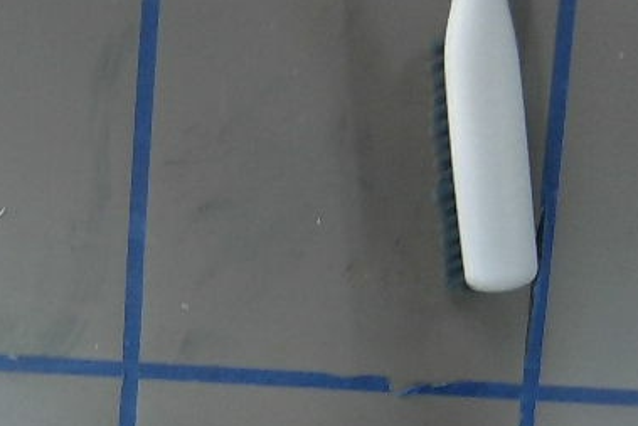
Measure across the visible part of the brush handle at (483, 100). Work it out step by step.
Physical span ≈ 3.5 cm
Edges: (448, 103), (522, 97)
Apparent span = √((522 - 448)² + (103 - 97)²) = 74 px
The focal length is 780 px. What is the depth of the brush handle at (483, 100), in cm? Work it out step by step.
Distance from the camera = focal length · physical span / apparent span = 780 · 3.5 / 74 = 36.9 cm
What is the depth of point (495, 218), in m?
0.391
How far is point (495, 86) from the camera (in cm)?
38.7
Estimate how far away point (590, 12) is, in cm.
44.3
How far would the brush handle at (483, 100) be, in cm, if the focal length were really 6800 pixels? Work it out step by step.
Distance from the camera = focal length · physical span / apparent span = 6800 · 3.5 / 74 = 321.6 cm
